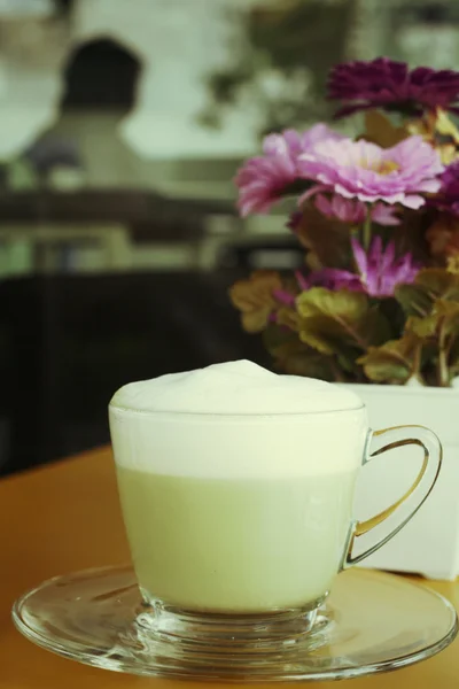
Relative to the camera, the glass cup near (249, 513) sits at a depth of 54.8 cm.
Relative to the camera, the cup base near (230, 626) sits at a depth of 55.0 cm.
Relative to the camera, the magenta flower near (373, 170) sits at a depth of 69.3 cm.
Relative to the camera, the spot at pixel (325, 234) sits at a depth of 72.6 cm.
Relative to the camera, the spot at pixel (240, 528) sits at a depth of 55.0 cm.
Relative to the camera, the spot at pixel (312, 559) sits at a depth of 56.6 cm.
